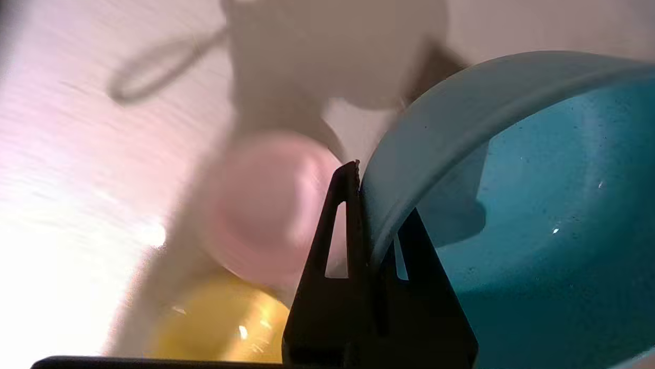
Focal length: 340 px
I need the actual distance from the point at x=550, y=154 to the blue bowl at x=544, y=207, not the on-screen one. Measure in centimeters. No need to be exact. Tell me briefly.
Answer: Straight line: 3 cm.
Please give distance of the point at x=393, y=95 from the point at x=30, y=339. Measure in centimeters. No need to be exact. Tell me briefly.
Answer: Roughly 37 cm.
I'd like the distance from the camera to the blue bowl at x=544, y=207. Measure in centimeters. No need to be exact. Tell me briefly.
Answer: Roughly 15 cm.
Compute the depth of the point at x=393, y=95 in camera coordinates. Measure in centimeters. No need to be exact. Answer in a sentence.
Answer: It's roughly 33 cm from the lens.
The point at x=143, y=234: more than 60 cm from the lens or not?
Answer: no
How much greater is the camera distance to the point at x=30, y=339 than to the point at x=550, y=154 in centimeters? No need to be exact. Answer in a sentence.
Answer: The point at x=30, y=339 is 13 cm farther back.
